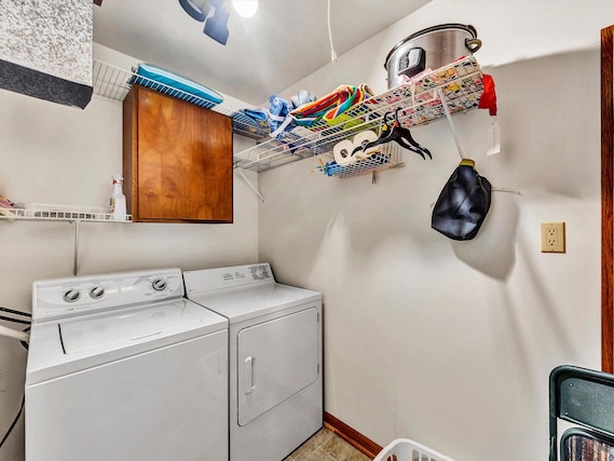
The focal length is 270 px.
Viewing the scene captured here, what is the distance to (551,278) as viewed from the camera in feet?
3.49

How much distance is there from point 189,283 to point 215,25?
1.50 metres

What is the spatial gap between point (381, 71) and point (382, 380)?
1913mm

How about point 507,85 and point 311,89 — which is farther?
point 311,89

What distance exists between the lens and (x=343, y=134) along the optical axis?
1.50 meters

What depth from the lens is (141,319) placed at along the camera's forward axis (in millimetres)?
1422

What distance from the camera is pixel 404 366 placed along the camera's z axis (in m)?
1.54

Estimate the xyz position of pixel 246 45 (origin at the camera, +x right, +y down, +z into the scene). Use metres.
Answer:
(-0.39, -1.20, 1.76)

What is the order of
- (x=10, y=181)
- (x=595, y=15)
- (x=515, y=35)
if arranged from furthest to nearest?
(x=10, y=181) → (x=515, y=35) → (x=595, y=15)

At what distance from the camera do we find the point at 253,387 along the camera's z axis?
59.1 inches

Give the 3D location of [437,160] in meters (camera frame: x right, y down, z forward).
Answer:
(0.69, -0.37, 1.40)

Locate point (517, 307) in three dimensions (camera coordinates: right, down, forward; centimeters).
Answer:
(92, 34, 115)

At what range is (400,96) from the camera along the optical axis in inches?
45.8

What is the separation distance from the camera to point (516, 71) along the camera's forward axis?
116 cm

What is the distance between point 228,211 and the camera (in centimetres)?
196

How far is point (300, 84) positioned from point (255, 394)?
222 centimetres

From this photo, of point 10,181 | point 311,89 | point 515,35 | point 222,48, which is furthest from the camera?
point 311,89

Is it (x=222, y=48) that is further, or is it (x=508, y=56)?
(x=222, y=48)

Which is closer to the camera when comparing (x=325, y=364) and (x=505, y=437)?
(x=505, y=437)

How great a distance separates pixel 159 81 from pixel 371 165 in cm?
129

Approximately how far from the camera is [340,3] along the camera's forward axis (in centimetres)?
146

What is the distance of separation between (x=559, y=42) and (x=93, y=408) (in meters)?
2.30

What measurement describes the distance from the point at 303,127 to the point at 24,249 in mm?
1676
